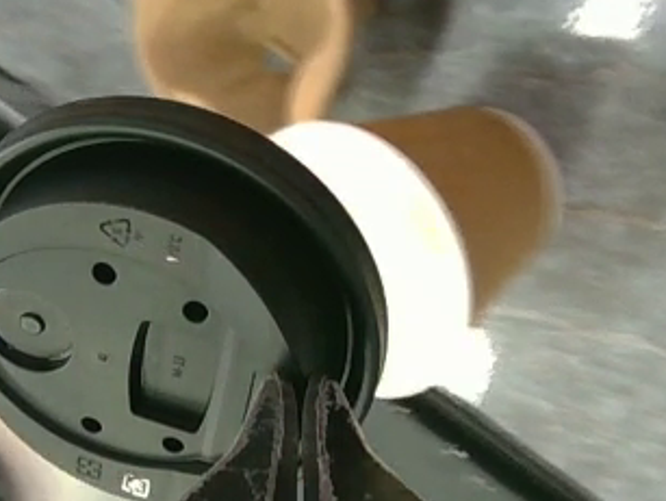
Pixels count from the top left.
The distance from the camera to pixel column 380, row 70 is 34 cm.
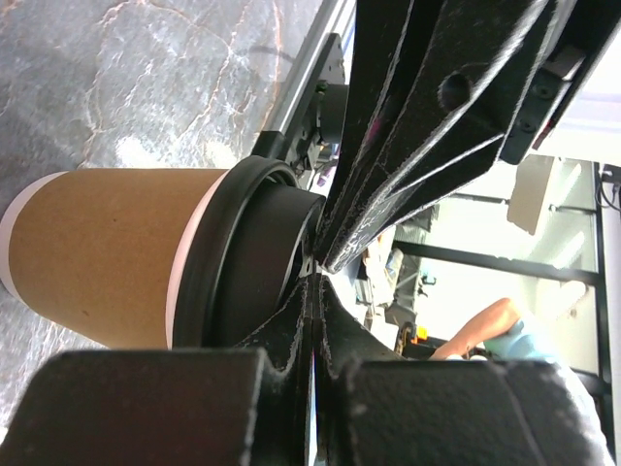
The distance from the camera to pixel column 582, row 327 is 349 cm.
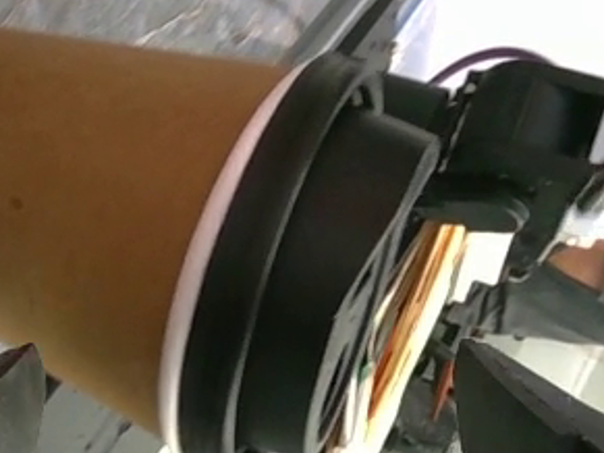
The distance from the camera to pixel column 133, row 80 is 15 cm.
